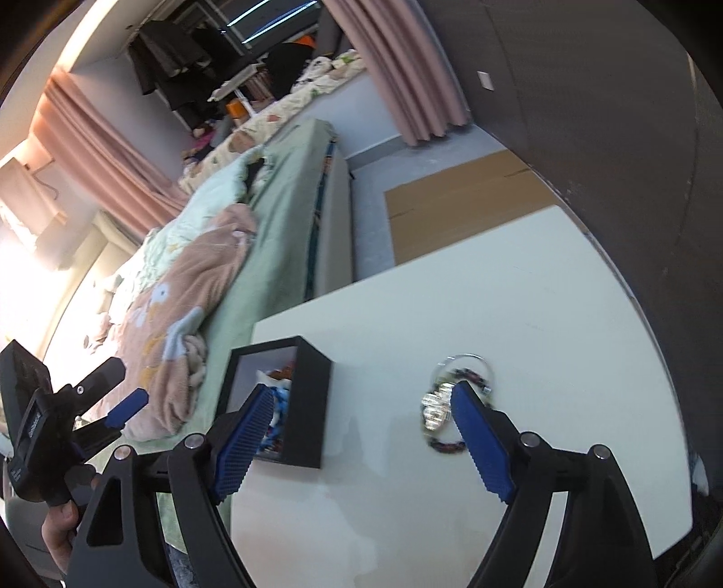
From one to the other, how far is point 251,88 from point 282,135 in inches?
35.89

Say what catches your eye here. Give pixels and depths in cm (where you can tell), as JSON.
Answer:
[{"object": "bracelet", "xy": [445, 406]}, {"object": "box", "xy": [312, 403], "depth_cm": 24.7}]

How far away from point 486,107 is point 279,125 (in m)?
1.193

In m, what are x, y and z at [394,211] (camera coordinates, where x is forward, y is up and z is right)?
(1.193, 0.444, 0.149)

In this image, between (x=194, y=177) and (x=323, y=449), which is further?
(x=194, y=177)

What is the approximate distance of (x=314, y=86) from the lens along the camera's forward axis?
119.9 cm

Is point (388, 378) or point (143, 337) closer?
point (388, 378)

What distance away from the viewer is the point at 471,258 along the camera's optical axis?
281mm

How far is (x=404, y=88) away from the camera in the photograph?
1.105m

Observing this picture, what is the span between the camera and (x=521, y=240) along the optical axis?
25.9 cm

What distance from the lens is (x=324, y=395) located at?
26.7cm

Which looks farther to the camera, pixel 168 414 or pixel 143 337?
pixel 143 337

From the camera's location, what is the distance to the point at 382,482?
20.1 centimetres

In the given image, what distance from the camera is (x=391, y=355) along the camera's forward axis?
268 mm

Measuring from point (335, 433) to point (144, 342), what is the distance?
472 millimetres

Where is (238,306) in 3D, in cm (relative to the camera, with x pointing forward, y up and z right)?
(47.4, 0.6, -22.6)

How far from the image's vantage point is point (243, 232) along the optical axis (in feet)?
1.977

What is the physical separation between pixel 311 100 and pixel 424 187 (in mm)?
883
